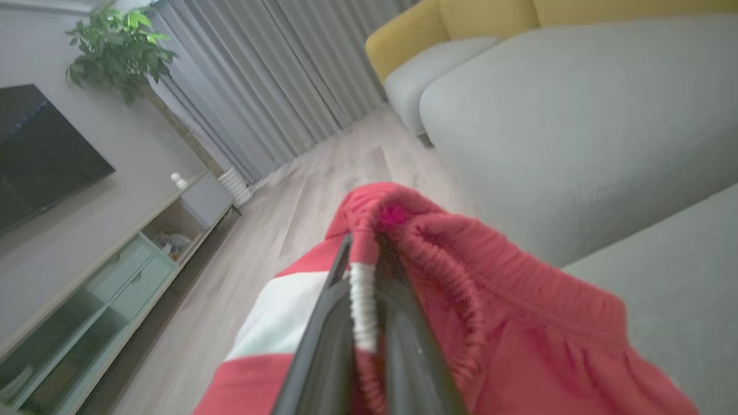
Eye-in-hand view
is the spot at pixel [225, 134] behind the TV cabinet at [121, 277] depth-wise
yes
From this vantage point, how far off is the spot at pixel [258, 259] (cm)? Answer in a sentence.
From the viewpoint of this photo, the spot at pixel [258, 259] is 170.3 centimeters away.
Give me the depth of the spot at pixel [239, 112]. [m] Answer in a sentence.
In this image, the depth of the spot at pixel [239, 112] is roughly 3.286 meters.
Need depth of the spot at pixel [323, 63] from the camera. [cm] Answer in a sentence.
Measured from the camera, the spot at pixel [323, 63] is 312.9 centimeters away.
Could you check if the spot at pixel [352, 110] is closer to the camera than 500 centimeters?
yes
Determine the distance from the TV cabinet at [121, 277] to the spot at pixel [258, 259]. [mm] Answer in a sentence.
The direct distance between the TV cabinet at [121, 277] and the spot at pixel [258, 259] works out to 702 millimeters.
